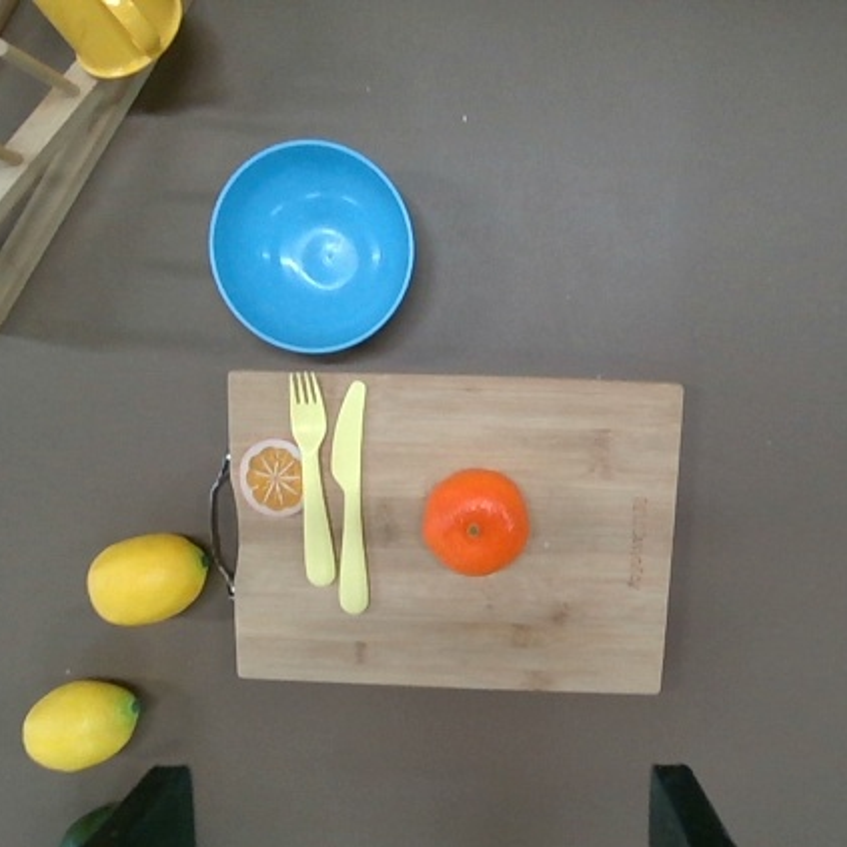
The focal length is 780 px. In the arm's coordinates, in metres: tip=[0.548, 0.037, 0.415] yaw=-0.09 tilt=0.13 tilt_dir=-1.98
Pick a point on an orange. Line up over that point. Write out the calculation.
Orange: pixel (477, 515)
Spot straight below the gripper: (482, 454)
Error right in the image ≈ -0.002 m
Error up in the image ≈ -0.032 m
Image right, in the arm's axes = (cos(yaw), sin(yaw)) = (cos(-0.09), sin(-0.09)) = (0.996, -0.090)
Image up, in the arm's axes = (-sin(yaw), cos(yaw)) = (0.090, 0.996)
Move = error right * image right + error up * image up = -0.002 * (0.996, -0.090) + (-0.032) * (0.090, 0.996) = (-0.005, -0.032) m
Goal = tip + move = (0.548, 0.037) + (-0.005, -0.032) = (0.543, 0.005) m
Length of the move = sqrt((-0.005)^2 + (-0.032)^2) = 0.032 m
Already lined up (within 0.02 m)? 0.032 >= 0.02, so no
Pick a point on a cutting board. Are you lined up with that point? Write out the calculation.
Cutting board: pixel (571, 619)
Spot straight below the gripper: (482, 454)
Error right in the image ≈ 0.066 m
Error up in the image ≈ -0.128 m
Image right, in the arm's axes = (cos(yaw), sin(yaw)) = (cos(-0.09), sin(-0.09)) = (0.996, -0.090)
Image up, in the arm's axes = (-sin(yaw), cos(yaw)) = (0.090, 0.996)
Move = error right * image right + error up * image up = 0.066 * (0.996, -0.090) + (-0.128) * (0.090, 0.996) = (0.054, -0.133) m
Goal = tip + move = (0.548, 0.037) + (0.054, -0.133) = (0.602, -0.096) m
Length of the move = sqrt(0.054^2 + (-0.133)^2) = 0.144 m
Lined up (within 0.02 m)? 0.144 >= 0.02, so no
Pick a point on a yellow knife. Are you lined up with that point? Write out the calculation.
Yellow knife: pixel (349, 431)
Spot straight below the gripper: (482, 454)
Error right in the image ≈ -0.097 m
Error up in the image ≈ 0.017 m
Image right, in the arm's axes = (cos(yaw), sin(yaw)) = (cos(-0.09), sin(-0.09)) = (0.996, -0.090)
Image up, in the arm's axes = (-sin(yaw), cos(yaw)) = (0.090, 0.996)
Move = error right * image right + error up * image up = -0.097 * (0.996, -0.090) + 0.017 * (0.090, 0.996) = (-0.095, 0.026) m
Goal = tip + move = (0.548, 0.037) + (-0.095, 0.026) = (0.453, 0.063) m
Length of the move = sqrt((-0.095)^2 + 0.026^2) = 0.098 m
Lined up (within 0.02 m)? 0.098 >= 0.02, so no
